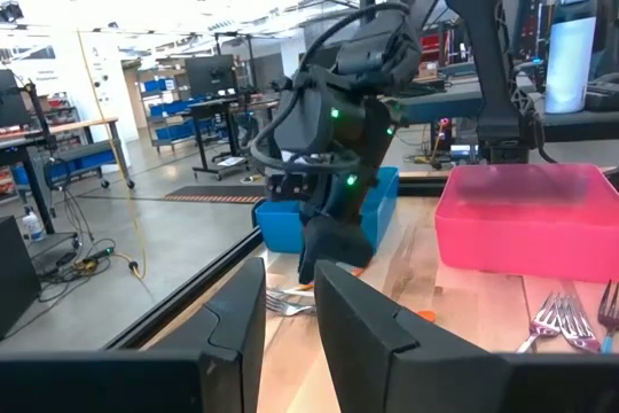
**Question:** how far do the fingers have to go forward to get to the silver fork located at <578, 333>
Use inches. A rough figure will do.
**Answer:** 7 inches.

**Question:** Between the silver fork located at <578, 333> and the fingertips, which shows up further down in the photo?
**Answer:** The silver fork located at <578, 333>.

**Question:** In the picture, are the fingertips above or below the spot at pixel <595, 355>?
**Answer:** Above.

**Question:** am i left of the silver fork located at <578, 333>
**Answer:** Yes.

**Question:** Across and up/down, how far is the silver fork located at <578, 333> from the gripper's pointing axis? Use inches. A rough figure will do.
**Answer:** Right 11 inches / down 6 inches.

